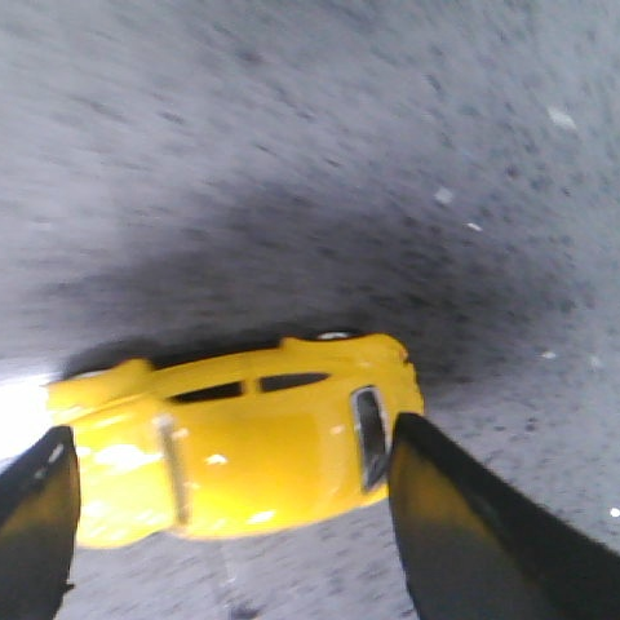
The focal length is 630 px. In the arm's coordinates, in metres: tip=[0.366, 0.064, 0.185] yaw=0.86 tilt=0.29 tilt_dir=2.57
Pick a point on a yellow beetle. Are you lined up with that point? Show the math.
Yellow beetle: at (265, 439)
Where the gripper would land: (251, 427)
Error right in the image ~ 0.003 m
Error up in the image ~ -0.004 m
Image right, in the arm's axes = (cos(yaw), sin(yaw)) = (cos(0.86), sin(0.86)) = (0.652, 0.758)
Image up, in the arm's axes = (-sin(yaw), cos(yaw)) = (-0.758, 0.652)
Move = error right * image right + error up * image up = 0.003 * (0.652, 0.758) + (-0.004) * (-0.758, 0.652) = (0.005, 0.000) m
New position = tip + move = (0.366, 0.064) + (0.005, 0.000) = (0.371, 0.064) m
Length of the move = sqrt(0.005**2 + 0.000**2) = 0.005 m
Lined up (within 0.02 m)? 0.005 < 0.02, so yes
